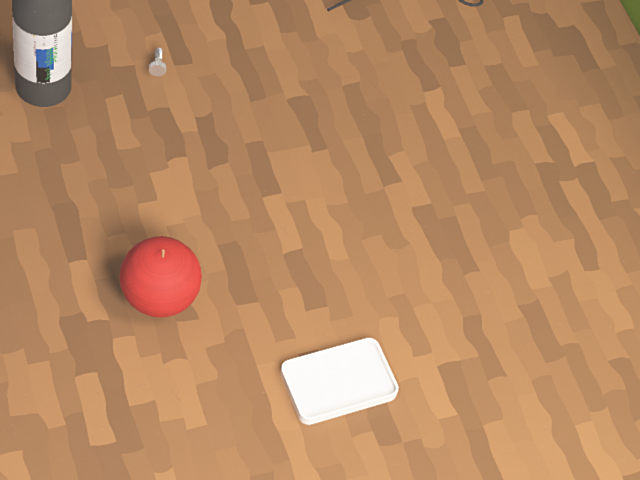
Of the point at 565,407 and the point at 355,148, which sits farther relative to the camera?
the point at 355,148

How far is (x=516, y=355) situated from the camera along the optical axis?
5.262 ft

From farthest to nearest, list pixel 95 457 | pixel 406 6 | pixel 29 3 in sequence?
pixel 406 6 → pixel 29 3 → pixel 95 457

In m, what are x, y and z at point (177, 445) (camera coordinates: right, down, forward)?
(-0.134, 0.194, 1.498)

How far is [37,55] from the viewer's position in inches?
64.17

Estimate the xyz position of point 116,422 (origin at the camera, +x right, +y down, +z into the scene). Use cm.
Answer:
(-19.2, 17.3, 150.3)

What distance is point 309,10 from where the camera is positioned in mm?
1828

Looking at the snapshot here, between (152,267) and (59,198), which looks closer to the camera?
(152,267)

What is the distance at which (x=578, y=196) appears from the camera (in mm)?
1728

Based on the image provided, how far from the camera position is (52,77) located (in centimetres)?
166.3

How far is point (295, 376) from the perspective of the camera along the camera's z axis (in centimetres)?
155.3

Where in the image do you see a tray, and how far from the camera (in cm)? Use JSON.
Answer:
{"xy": [338, 381], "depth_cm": 155.6}

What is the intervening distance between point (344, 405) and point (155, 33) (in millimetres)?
502

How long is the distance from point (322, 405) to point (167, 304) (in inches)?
7.04

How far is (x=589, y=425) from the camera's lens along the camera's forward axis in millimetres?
1570

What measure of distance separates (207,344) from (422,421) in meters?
0.224

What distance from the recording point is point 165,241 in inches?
60.67

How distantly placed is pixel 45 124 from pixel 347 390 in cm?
43.8
